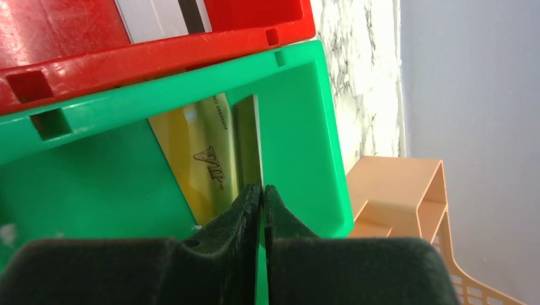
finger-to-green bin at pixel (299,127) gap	44 mm
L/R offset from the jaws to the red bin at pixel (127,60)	left: 38 mm
